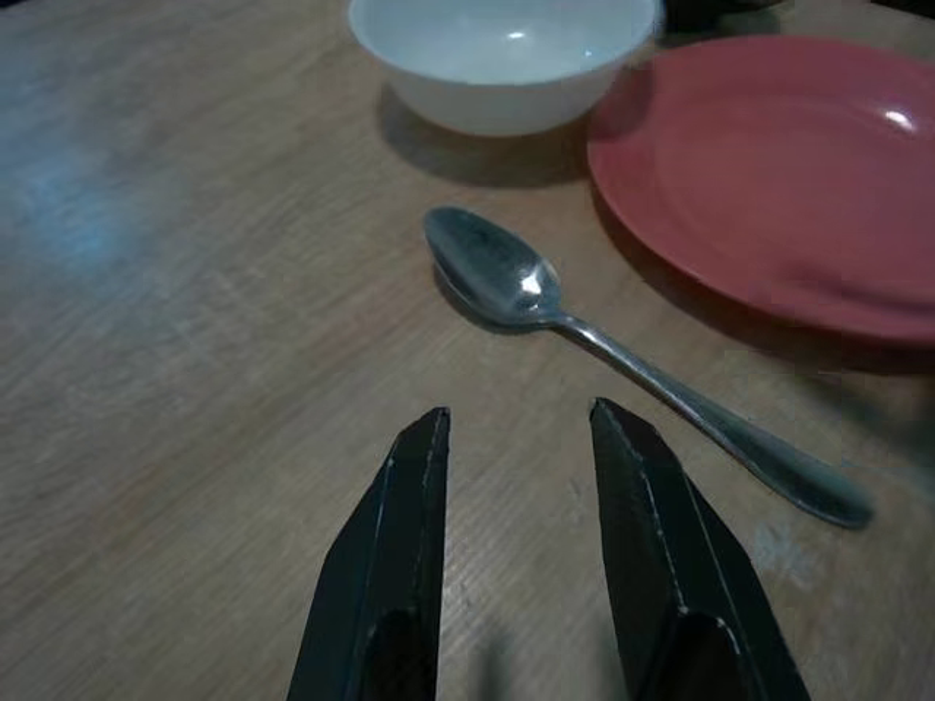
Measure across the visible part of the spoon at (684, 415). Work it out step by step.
Real size ≈ 18.5 cm
Endpoints: (423, 223), (831, 524)
Apparent size = √((831 - 423)² + (524 - 223)²) = 507 px
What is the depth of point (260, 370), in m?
0.23
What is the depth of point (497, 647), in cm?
17.2
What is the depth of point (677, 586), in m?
0.07
